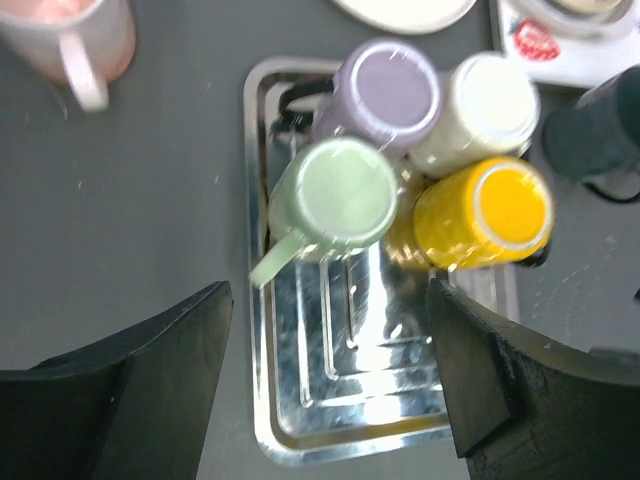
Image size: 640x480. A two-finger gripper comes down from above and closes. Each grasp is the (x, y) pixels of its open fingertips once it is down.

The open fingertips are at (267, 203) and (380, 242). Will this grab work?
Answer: Yes

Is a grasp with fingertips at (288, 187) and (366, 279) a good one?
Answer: No

